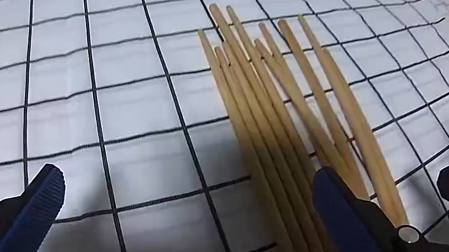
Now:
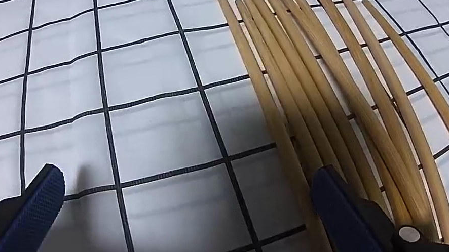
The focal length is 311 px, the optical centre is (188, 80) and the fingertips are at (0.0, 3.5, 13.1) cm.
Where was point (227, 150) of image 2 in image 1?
[207, 181]
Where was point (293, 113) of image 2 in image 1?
[263, 151]
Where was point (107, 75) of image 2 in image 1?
[102, 112]
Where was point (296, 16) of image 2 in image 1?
[269, 63]
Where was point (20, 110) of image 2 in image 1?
[22, 139]
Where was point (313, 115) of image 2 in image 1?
[280, 153]
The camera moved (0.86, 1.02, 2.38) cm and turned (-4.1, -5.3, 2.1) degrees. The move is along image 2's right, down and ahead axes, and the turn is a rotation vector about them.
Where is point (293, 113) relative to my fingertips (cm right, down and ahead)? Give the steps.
Same point in image 1: (263, 151)
Lens distortion: too large to triangulate
Depth ≈ 13.9 cm
Right of the camera ≈ 4.9 cm
Down from the camera ≈ 1.5 cm
From the fingertips = (right, down, depth) − fingertips = (4.9, 1.5, 13.9) − (0.0, 3.5, 13.1) = (4.9, -2.0, 0.8) cm
Between the fingers? maybe
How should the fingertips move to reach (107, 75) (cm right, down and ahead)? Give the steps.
Same point in image 1: (102, 112)
Lens distortion: small
Corrected for the turn = (102, 112) rotated by (4.1, 5.3, -2.1) degrees = (133, 92)
Shift in x = 133 − 107 = 26 px
Pixels from centre = 133 − 188 = -55 px
Depth = (focal length × move right − pixels from centre × move ahead) / shift = (311 × 0.86 − (-55) × 2.38) / 26 = (267.46 − (-130.9)) / 26 = 398.36 / 26 = 15.3 cm
Right of the camera = (x − centre x) × depth / focal length = (107 − 188) × 15.3 / 311 = -4.0 cm
Down from the camera = (y − centre y) × depth / focal length = (75 − 80) × 15.3 / 311 = -0.2 cm
From the fingertips = (right, down, depth) − fingertips = (-4.0, -0.2, 15.3) − (0.0, 3.5, 13.1) = (-4.0, -3.7, 2.2) cm
Between the fingers? no
